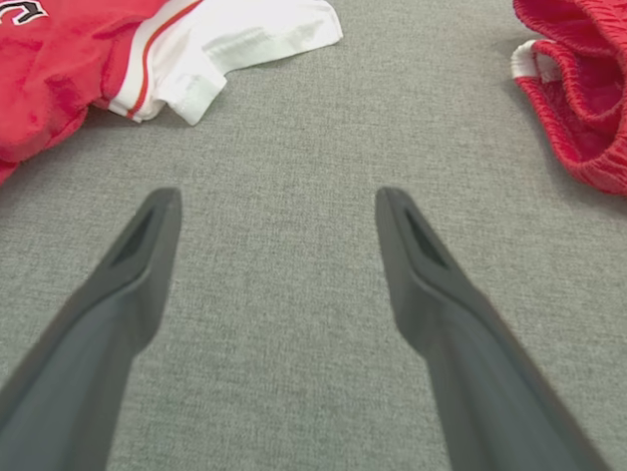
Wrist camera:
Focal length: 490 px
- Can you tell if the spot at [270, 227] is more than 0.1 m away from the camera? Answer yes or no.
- yes
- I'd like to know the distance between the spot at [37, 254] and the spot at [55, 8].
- 0.133 m
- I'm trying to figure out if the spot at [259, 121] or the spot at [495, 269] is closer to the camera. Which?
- the spot at [495, 269]
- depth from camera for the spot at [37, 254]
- 0.186 m
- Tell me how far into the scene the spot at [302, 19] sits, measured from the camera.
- 0.262 m
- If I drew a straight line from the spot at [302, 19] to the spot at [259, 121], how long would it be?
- 0.074 m
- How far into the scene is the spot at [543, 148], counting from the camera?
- 0.238 m
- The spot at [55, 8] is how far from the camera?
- 0.225 m
